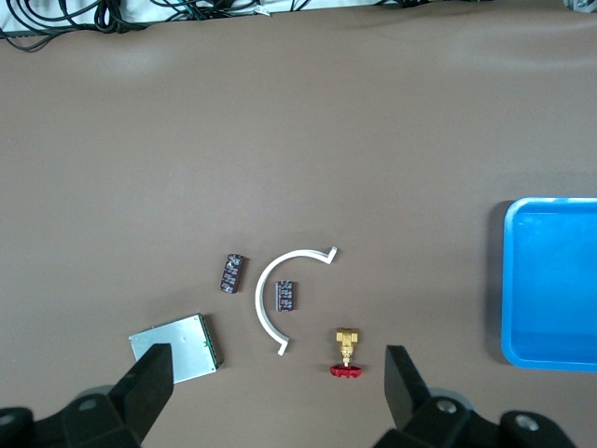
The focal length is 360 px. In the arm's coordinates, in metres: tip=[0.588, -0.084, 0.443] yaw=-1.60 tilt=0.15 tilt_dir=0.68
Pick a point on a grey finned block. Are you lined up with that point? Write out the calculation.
Grey finned block: pixel (235, 261)
Going straight down, the gripper lands at: (322, 271)
Gap right in the picture ≈ -0.142 m
Gap up in the picture ≈ 0.018 m
Picture right, in the arm's axes = (cos(yaw), sin(yaw)) = (cos(-1.60), sin(-1.60)) = (-0.029, -1.000)
Picture up, in the arm's axes = (-sin(yaw), cos(yaw)) = (1.000, -0.029)
Move = gap right × picture right + gap up × picture up = -0.142 × (-0.029, -1.000) + 0.018 × (1.000, -0.029) = (0.022, 0.141) m
Goal = tip + move = (0.588, -0.084) + (0.022, 0.141) = (0.610, 0.057) m
Distance to move = √(0.022² + 0.141²) = 0.143 m
Lined up (within 0.02 m)? 0.143 ≥ 0.02, so no
